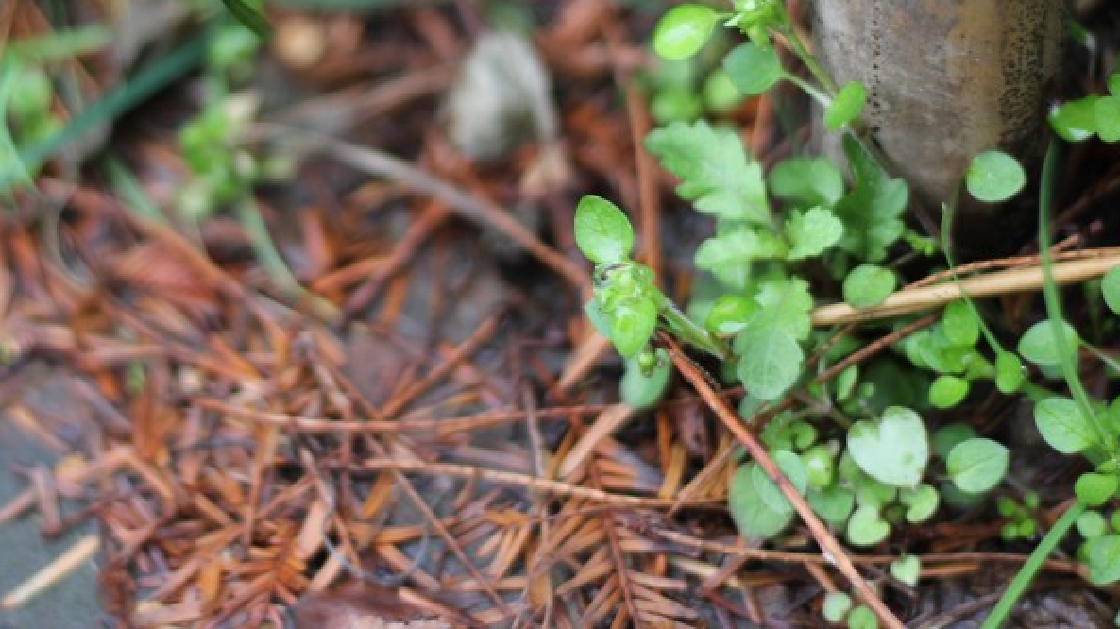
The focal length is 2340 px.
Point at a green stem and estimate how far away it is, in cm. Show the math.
Position in the image: (1056, 301)
Endpoints: (1049, 146), (1105, 452)
Size in the image = sqrt((1105 - 1049)^2 + (452 - 146)^2) = 311 px
Actual size ≈ 6.1 cm
Distance = focal length * actual size / size in the image = 2340 * 6.1 / 311 = 45.9 cm
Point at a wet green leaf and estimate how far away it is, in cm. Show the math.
Position in the image: (712, 170)
Endpoints: (658, 129), (771, 220)
Size in the image = sqrt((771 - 658)^2 + (220 - 129)^2) = 145 px
Actual size ≈ 3.1 cm
Distance = focal length * actual size / size in the image = 2340 * 3.1 / 145 = 50.0 cm
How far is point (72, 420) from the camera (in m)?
0.552
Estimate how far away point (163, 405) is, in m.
0.547
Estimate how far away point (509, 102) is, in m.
0.584
